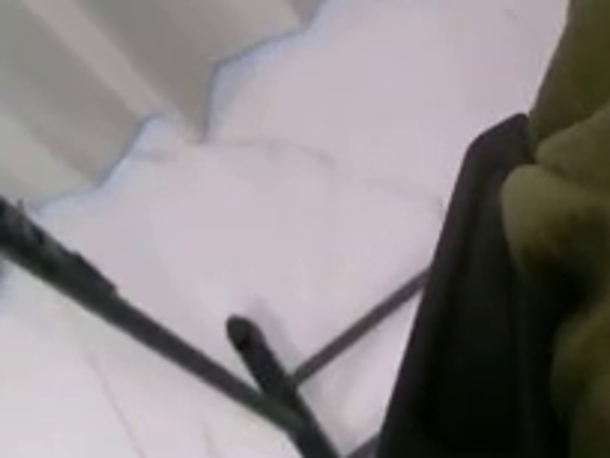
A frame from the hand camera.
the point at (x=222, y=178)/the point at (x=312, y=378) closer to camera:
The point at (x=312, y=378).
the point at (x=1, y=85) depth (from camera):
140 centimetres.
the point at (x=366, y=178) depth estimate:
143 centimetres.
